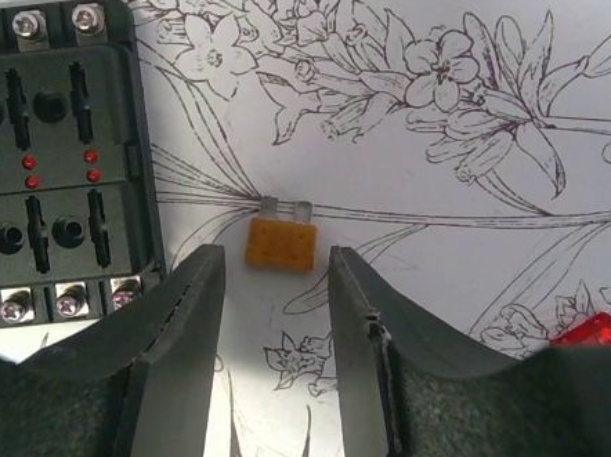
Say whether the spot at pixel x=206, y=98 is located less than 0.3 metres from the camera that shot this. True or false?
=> true
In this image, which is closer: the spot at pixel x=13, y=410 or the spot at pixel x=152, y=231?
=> the spot at pixel x=13, y=410
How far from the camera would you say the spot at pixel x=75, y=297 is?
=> 0.144 metres
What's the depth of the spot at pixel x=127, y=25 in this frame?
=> 0.135 metres
